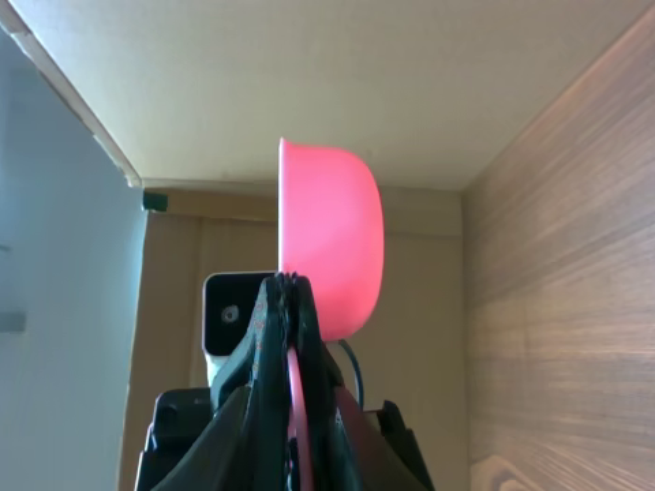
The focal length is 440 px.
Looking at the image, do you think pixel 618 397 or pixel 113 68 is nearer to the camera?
pixel 618 397

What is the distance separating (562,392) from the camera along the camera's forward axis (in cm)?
62.9

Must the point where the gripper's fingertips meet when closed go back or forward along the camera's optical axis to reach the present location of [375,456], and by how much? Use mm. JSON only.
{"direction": "back", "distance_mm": 30}

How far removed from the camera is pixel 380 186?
101.3 cm

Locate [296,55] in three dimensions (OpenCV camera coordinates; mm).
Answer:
(-42, -255, 588)

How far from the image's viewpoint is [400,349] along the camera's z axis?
3.177 ft

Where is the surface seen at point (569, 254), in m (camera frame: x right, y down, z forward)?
(0.332, 0.012, 0.633)

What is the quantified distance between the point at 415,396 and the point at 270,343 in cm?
92.6

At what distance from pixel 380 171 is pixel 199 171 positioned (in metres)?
0.385

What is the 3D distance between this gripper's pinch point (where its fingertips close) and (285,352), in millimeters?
12

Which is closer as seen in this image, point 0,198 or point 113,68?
point 113,68

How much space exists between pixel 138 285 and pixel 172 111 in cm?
43.6

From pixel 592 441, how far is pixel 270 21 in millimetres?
646

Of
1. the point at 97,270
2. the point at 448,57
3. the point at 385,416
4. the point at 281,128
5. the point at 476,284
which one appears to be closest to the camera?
the point at 385,416

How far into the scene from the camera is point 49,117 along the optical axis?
2207mm

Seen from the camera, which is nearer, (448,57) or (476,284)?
(448,57)

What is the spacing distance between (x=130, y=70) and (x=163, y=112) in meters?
0.113

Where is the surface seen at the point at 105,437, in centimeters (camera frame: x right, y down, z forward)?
(-103.6, 89.6, 197.9)

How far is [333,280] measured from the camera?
136 mm

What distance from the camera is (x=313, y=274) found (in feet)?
0.443

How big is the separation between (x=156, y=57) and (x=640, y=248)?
63.8 centimetres

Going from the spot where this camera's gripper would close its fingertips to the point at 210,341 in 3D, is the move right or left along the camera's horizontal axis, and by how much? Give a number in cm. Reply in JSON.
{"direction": "left", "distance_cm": 4.5}

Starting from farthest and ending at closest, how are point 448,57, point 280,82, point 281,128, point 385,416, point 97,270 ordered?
1. point 97,270
2. point 281,128
3. point 280,82
4. point 448,57
5. point 385,416

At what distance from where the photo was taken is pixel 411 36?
1.836 feet

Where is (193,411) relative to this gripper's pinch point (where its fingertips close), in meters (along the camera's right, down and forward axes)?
(-0.043, 0.027, 0.067)

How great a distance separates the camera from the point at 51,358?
201.7 cm

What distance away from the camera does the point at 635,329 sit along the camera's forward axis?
0.509m
